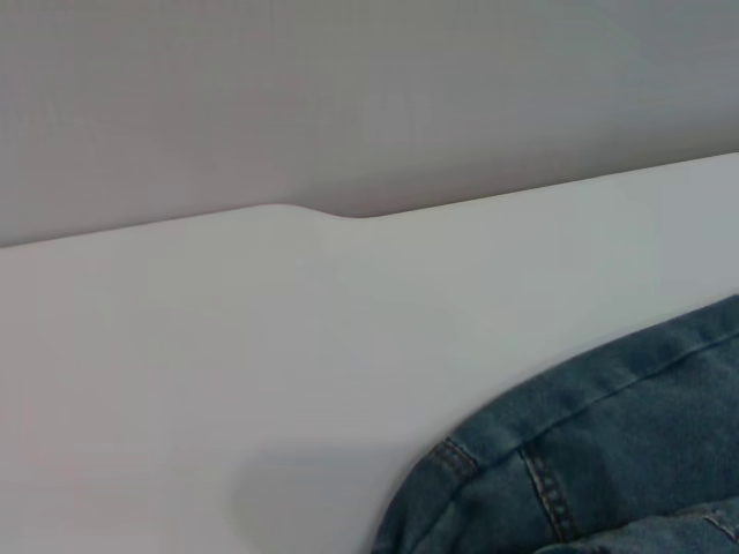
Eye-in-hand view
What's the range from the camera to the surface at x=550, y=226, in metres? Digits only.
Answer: 0.411
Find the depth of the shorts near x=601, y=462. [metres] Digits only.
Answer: 0.300
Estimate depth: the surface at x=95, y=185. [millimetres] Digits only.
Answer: 368
